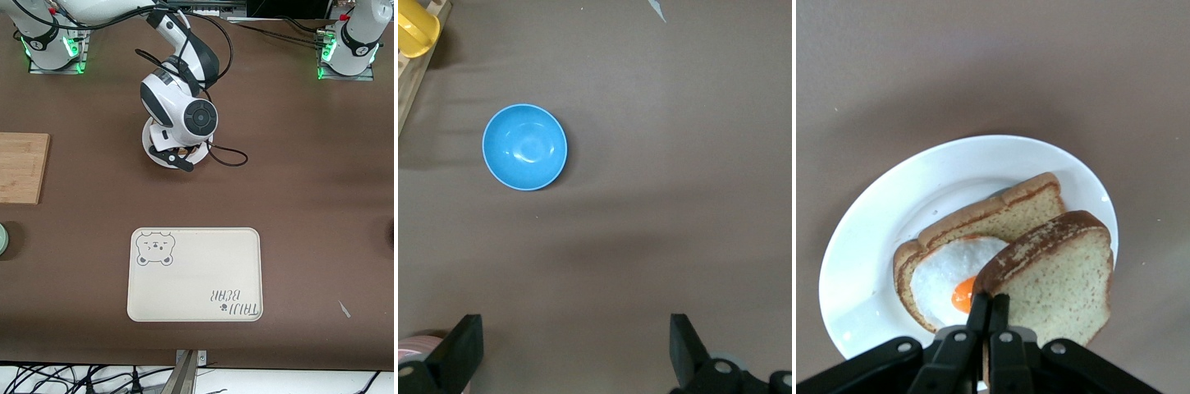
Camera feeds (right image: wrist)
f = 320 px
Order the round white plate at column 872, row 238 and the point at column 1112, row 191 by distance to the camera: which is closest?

The round white plate at column 872, row 238.

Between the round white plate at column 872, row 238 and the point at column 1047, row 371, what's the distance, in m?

0.150 m.

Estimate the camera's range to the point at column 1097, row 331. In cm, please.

20.6 cm.

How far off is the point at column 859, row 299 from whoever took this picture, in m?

0.224 m.

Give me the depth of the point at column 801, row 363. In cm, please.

26.3 cm.

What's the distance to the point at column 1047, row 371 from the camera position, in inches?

4.1 in.

